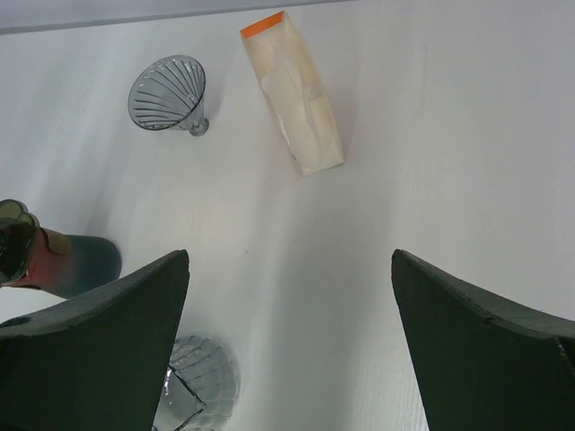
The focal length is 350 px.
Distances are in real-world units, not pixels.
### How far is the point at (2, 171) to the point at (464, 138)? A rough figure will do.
Around 71 cm, point to point.

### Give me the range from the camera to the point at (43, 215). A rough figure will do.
About 53 cm.

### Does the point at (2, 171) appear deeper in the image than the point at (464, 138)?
Yes.

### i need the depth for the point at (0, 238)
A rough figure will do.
Looks like 34 cm.

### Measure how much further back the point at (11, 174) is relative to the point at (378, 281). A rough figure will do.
Close to 20 cm.

